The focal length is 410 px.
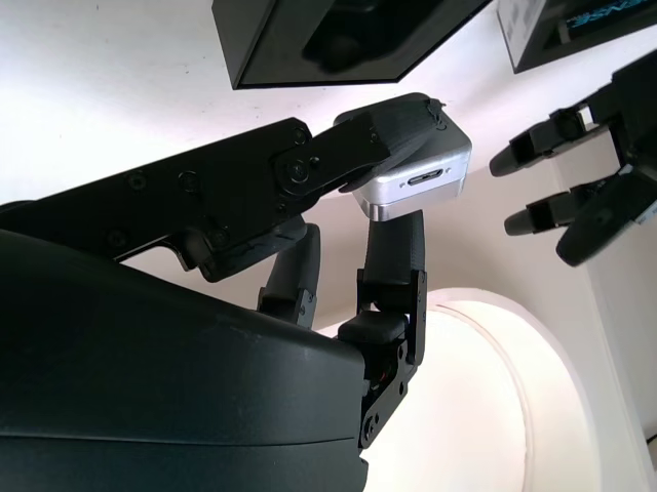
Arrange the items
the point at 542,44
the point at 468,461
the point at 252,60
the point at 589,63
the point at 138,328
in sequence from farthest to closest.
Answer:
the point at 468,461, the point at 589,63, the point at 542,44, the point at 252,60, the point at 138,328

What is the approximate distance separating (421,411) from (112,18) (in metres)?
1.09

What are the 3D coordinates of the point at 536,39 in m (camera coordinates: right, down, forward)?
(0.098, -0.102, 0.197)

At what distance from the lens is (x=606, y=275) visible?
116.5 cm

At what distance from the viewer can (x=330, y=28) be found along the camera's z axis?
0.15 meters

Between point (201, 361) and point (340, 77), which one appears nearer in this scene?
point (201, 361)

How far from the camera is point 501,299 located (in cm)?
101.2

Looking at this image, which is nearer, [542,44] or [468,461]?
[542,44]

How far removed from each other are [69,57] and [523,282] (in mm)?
1177

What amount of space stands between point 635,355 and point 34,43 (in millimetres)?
1451

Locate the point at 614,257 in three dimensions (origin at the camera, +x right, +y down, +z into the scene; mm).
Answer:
(812, 32, 1170)

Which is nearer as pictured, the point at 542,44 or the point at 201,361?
the point at 201,361

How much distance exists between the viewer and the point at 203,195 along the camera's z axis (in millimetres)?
80

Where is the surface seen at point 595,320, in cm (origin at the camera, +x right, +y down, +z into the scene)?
(75.7, 21.5, 116.9)

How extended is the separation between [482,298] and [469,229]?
20.0 cm

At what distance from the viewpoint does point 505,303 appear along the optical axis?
1017 millimetres

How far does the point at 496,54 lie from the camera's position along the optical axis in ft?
1.01

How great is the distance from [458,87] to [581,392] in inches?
38.56

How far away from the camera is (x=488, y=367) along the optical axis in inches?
45.10

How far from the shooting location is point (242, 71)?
15.3cm

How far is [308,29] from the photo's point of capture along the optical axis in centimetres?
13.6

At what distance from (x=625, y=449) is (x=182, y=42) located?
1.46 m

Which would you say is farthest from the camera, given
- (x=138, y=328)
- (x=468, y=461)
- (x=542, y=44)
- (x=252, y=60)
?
(x=468, y=461)
